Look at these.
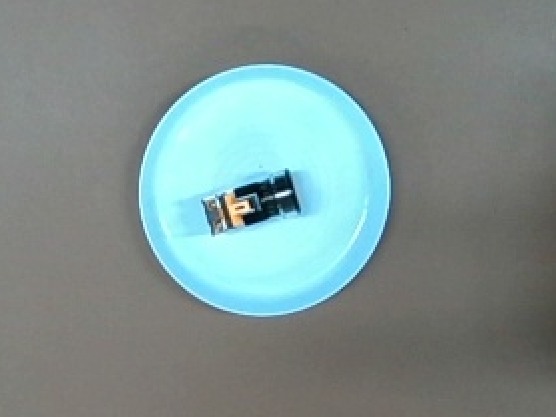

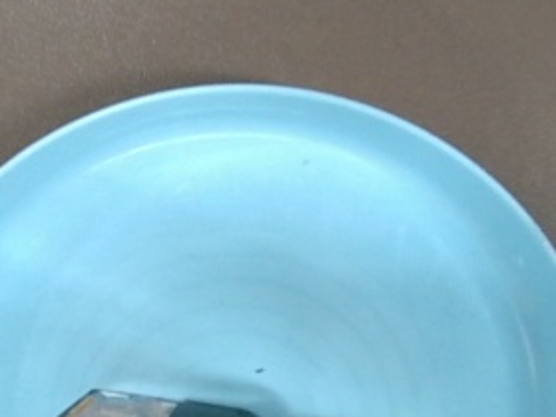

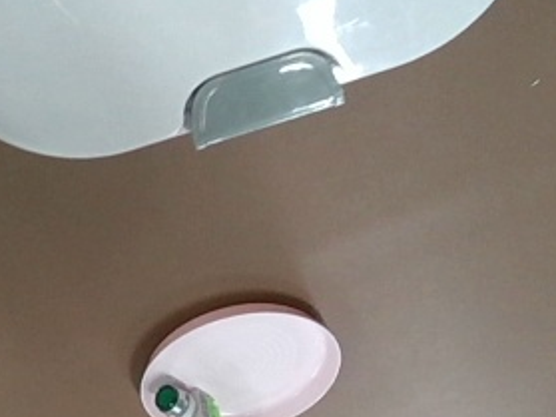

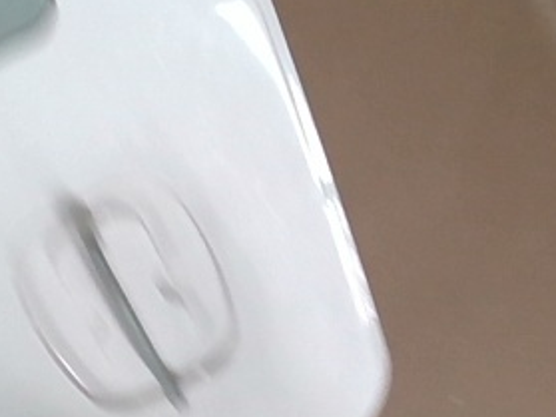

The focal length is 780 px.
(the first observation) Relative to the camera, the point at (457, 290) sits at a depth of 619mm.
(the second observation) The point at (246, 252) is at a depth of 201mm.
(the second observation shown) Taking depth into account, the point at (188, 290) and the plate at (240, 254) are 17mm apart.
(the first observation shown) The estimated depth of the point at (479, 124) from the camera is 609mm.
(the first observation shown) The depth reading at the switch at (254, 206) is 561mm.
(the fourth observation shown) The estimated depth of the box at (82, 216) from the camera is 362mm.
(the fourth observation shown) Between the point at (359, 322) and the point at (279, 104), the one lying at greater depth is the point at (359, 322).
